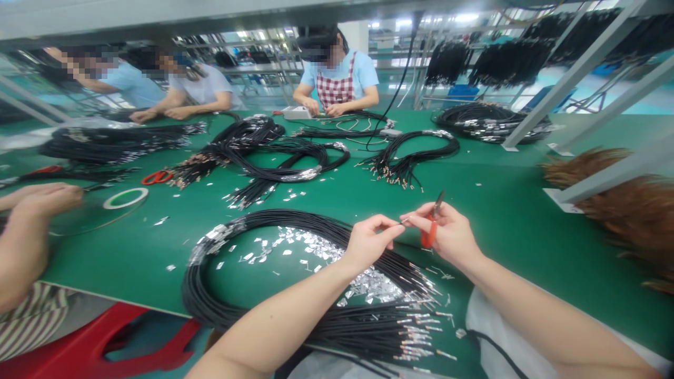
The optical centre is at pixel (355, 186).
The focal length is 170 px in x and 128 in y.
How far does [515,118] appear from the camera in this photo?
705 mm

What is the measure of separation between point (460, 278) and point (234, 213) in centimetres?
54.8

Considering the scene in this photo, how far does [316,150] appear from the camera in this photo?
617 millimetres

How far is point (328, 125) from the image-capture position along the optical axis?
0.816 meters

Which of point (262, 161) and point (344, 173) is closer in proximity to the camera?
point (344, 173)

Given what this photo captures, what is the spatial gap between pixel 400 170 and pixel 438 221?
31.0cm

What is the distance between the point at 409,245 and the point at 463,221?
0.583 ft

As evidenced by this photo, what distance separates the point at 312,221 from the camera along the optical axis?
0.380 metres

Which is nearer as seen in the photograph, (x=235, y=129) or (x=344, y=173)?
(x=344, y=173)

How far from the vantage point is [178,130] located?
86.3cm

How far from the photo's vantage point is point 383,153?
1.924 feet

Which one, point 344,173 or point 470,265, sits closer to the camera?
point 470,265

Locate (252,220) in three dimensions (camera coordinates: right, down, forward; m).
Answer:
(-0.243, 0.105, 0.388)

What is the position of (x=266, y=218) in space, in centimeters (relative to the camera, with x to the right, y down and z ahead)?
(-21.2, 10.1, 39.4)

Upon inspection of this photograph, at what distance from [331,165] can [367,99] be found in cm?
65.9

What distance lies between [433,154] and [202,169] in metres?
0.821

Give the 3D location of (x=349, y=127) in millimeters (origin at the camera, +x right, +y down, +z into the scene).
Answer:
(-33, -386, 801)

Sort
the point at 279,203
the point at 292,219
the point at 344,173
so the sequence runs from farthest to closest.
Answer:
the point at 344,173 → the point at 279,203 → the point at 292,219

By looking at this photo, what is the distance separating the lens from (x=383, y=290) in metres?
0.283

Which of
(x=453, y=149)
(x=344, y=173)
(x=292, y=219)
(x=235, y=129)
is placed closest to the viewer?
(x=292, y=219)

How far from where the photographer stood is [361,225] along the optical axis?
245 mm

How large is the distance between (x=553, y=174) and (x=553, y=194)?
0.078 metres

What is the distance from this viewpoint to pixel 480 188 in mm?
477
